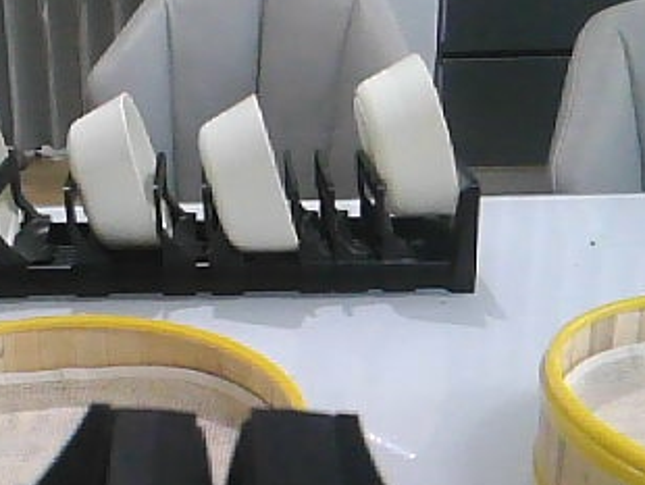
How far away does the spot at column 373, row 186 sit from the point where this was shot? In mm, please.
I'd say 753 millimetres.
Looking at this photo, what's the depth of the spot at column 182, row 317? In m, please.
0.674 metres.
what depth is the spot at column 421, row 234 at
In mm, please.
Depth: 745 millimetres.
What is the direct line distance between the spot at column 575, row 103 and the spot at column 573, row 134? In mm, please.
It comes to 44 millimetres.
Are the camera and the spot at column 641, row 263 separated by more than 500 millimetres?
yes
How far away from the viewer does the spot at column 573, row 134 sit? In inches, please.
I'd say 40.9 inches.
